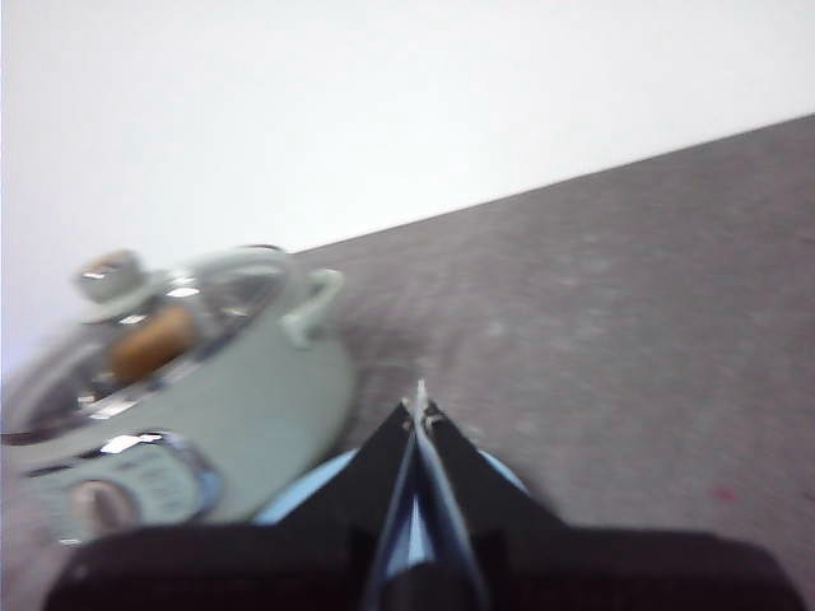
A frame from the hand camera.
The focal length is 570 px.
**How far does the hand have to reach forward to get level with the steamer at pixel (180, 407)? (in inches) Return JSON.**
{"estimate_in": 7.2}

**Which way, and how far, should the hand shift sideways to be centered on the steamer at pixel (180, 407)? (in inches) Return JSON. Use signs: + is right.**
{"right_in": -5.6}

